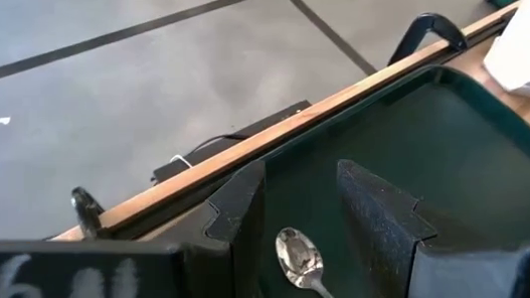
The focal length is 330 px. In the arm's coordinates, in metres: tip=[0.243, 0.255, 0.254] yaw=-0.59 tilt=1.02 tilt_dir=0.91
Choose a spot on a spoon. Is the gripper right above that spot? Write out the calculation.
Spoon: at (299, 254)
Going straight down, the gripper lands: below the image
Gap right in the image ≈ 0.039 m
Gap up in the image ≈ 0.044 m
Image right, in the arm's axes = (cos(yaw), sin(yaw)) = (cos(-0.59), sin(-0.59)) = (0.831, -0.556)
Image up, in the arm's axes = (-sin(yaw), cos(yaw)) = (0.556, 0.831)
Move = gap right × image right + gap up × image up = 0.039 × (0.831, -0.556) + 0.044 × (0.556, 0.831) = (0.057, 0.015) m
New position = tip + move = (0.243, 0.255) + (0.057, 0.015) = (0.300, 0.270) m
Length of the move = √(0.057² + 0.015²) = 0.059 m
Lined up (within 0.02 m)? 0.059 ≥ 0.02, so no
